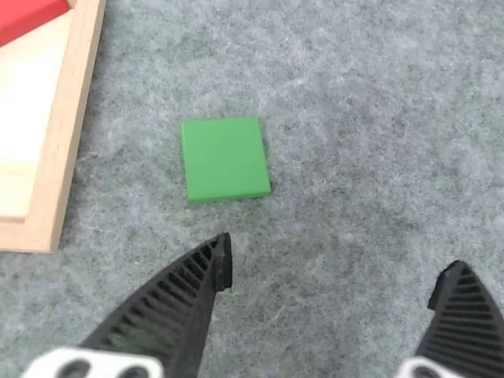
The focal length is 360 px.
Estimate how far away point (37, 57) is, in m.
0.16
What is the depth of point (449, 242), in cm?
17.3
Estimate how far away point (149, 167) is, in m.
0.16
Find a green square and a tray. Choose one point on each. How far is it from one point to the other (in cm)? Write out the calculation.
Green square: at (225, 158), depth ≈ 15.6 cm
Tray: at (67, 142), depth ≈ 14.5 cm
Gap in the image plane ≈ 6.3 cm
Depth gap = 15.6 − 14.5 = 1.1 cm
Distance = √(gap in the image plane² + depth gap²) = √(6.3² + 1.1²) = 6.4 cm
